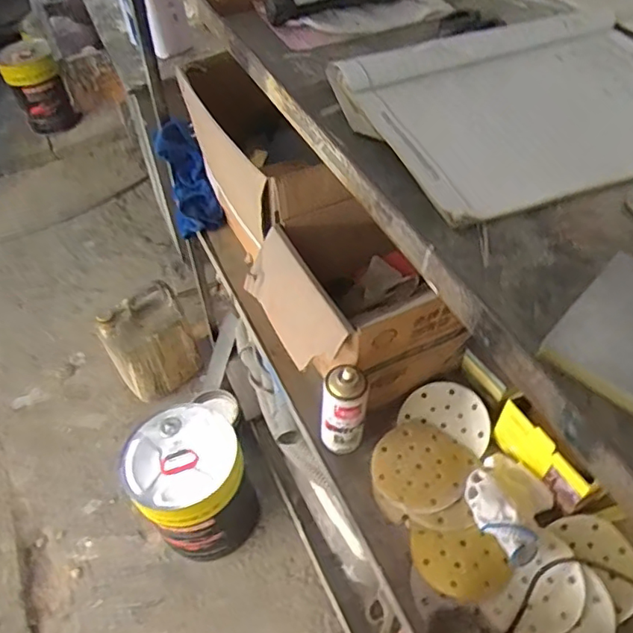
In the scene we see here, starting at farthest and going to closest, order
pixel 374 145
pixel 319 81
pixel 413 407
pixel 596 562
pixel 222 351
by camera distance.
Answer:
pixel 222 351 > pixel 413 407 > pixel 596 562 > pixel 319 81 > pixel 374 145

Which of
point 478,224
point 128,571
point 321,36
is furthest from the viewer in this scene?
point 128,571

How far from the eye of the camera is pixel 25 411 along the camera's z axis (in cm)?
181.1

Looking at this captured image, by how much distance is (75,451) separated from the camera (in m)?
1.716

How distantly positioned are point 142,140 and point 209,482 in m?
1.074

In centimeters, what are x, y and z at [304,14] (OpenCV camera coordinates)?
(-1.3, -32.3, 61.6)

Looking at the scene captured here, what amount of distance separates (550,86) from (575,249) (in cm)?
20.3

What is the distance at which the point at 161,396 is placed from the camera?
1823 mm

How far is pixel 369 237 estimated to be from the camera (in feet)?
3.226

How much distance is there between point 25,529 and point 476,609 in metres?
1.312

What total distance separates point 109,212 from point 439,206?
2.381 meters

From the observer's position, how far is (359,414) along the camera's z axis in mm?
837

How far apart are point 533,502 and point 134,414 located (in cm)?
132.2

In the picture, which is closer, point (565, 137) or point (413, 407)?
point (565, 137)

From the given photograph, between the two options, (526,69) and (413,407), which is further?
(413,407)

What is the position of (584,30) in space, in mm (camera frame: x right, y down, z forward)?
(255, -272, 548)

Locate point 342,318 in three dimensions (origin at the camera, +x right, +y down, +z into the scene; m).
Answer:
(0.037, 0.003, 0.815)

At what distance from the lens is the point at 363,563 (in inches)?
49.48

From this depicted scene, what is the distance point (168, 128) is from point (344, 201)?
19.61 inches

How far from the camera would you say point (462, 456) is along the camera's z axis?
2.941ft

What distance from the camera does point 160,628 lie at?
4.534 feet

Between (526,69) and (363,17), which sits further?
(363,17)

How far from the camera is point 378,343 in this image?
83.2 centimetres
